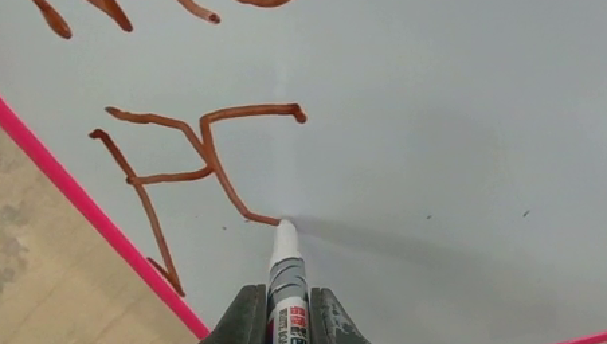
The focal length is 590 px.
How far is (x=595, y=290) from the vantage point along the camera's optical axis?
0.728 feet

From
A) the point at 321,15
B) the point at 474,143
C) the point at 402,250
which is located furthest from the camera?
the point at 402,250

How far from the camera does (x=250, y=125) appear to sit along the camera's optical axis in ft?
0.553

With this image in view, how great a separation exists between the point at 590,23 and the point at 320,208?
0.093 m

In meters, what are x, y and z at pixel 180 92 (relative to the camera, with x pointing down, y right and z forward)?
(-0.022, -0.034, 0.161)

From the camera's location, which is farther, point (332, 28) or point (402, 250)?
point (402, 250)

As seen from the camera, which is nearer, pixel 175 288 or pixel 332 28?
pixel 332 28

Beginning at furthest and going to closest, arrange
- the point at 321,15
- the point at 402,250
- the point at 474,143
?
1. the point at 402,250
2. the point at 474,143
3. the point at 321,15

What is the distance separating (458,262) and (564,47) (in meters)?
0.084

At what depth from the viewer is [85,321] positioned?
0.334 m

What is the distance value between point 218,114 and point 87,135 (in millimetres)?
38

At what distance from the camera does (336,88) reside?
0.163 metres

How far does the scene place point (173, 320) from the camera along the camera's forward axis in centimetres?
31.9

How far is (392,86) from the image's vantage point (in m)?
0.163

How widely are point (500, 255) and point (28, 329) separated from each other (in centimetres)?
28.0

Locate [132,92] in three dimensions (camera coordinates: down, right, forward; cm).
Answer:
(-2.2, -4.7, 16.0)

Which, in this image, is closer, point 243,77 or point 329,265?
point 243,77

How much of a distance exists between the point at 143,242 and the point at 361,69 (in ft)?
0.301

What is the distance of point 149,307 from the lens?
325 millimetres

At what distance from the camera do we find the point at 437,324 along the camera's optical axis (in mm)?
229

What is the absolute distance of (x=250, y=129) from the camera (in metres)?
0.169

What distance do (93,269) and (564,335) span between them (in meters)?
0.254

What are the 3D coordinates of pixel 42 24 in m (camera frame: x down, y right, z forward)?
(-0.037, -0.066, 0.147)
